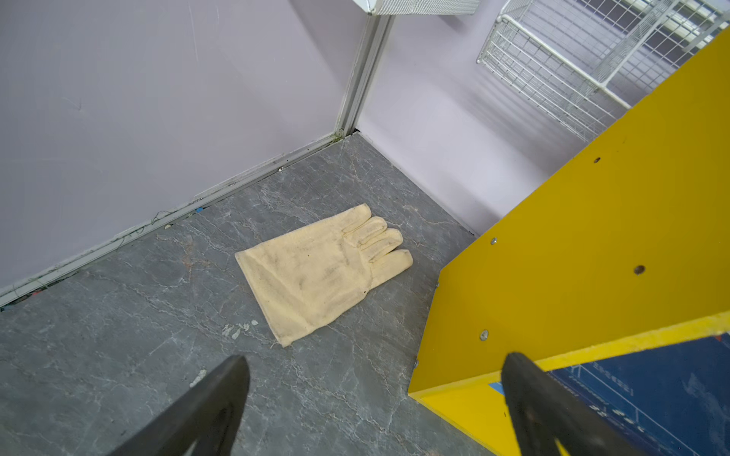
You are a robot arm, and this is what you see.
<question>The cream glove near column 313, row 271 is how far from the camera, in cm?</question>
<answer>36.2</answer>
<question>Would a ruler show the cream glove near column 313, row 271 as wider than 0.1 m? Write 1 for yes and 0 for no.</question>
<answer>1</answer>
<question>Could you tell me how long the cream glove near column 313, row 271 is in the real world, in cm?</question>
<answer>24.3</answer>
